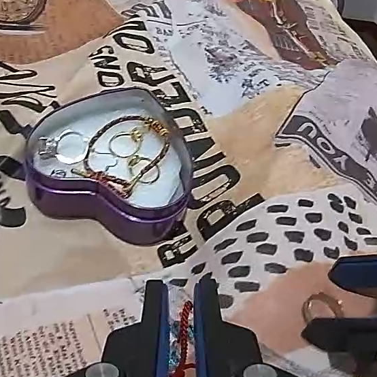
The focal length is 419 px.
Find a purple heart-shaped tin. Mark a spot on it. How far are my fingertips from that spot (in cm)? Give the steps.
Where the fingertips would meet: at (183, 296), depth: about 13.1 cm
Purple heart-shaped tin: at (108, 220), depth: about 23.9 cm
Ahead = object depth - fingertip depth = 23.9 - 13.1 = 10.8 cm
Right of the fingertips: about -4.4 cm
Down from the fingertips: about -1.6 cm
Straight-line distance = sqrt(ahead^2 + right^2 + down^2) = sqrt(10.8^2 + (-4.4)^2 + (-1.6)^2) = 11.8 cm
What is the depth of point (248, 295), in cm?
19.1
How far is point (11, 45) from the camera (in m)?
0.437
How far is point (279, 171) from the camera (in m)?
0.252
